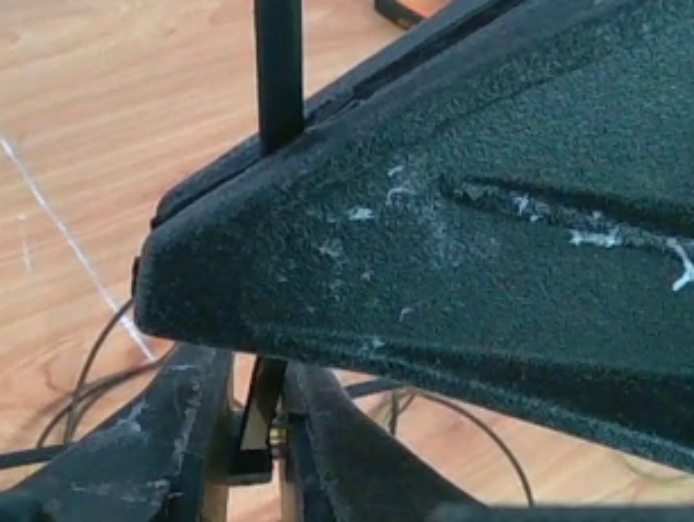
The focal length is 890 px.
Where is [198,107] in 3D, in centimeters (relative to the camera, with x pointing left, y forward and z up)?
(8.4, 49.4, 8.7)

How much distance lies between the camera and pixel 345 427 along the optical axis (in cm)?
10.1

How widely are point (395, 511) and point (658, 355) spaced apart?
4.4 centimetres

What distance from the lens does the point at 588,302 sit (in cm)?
10.0

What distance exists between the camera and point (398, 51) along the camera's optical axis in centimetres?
9.7

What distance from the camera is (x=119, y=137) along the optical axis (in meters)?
0.467

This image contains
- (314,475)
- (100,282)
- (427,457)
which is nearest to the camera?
(314,475)

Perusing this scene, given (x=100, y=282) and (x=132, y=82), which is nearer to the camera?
(x=100, y=282)

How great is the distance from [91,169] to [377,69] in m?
0.384

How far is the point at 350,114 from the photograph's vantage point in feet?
0.296

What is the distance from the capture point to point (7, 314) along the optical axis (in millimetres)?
406

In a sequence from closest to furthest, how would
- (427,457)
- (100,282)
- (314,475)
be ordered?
(314,475)
(100,282)
(427,457)

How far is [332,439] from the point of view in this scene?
0.096 m

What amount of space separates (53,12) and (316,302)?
44.3cm

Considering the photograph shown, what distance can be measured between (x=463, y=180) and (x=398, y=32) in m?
0.504

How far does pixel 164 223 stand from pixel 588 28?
4.7 centimetres

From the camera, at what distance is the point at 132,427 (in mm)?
98

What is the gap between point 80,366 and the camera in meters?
0.410

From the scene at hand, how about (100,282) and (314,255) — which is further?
(100,282)

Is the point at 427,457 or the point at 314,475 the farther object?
the point at 427,457

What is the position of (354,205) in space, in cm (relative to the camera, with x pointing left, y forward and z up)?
(-0.1, 9.0, 0.6)

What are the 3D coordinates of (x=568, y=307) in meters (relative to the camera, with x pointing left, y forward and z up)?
(-0.024, 0.100, -0.005)
